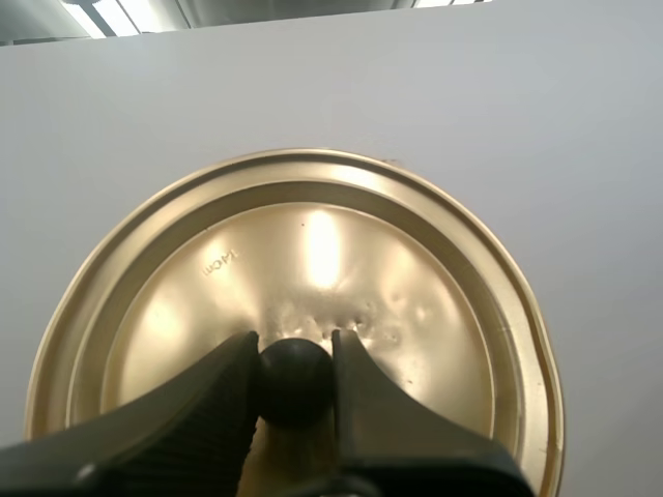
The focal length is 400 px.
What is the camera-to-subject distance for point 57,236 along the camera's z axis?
1.287 ft

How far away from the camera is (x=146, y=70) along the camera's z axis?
418 mm

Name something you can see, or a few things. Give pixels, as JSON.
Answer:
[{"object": "black knob", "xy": [294, 384]}, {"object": "lid", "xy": [414, 311]}]

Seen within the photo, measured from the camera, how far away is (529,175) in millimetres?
426

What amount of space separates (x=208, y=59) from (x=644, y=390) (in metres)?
0.58

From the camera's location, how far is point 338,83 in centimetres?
42.9

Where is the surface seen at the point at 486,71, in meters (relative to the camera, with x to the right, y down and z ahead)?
(0.163, -0.194, 0.442)

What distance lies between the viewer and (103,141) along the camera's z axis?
406mm

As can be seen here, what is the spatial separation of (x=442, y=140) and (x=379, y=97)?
8.1cm

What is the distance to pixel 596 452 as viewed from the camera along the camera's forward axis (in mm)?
417

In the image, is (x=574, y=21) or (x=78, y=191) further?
(x=574, y=21)

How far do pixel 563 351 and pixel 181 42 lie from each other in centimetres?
51.4

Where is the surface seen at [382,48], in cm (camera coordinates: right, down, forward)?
(4.8, -21.8, 43.8)

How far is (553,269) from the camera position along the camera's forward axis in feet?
1.36

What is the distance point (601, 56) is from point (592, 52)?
12 millimetres

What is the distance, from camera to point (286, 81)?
0.43m
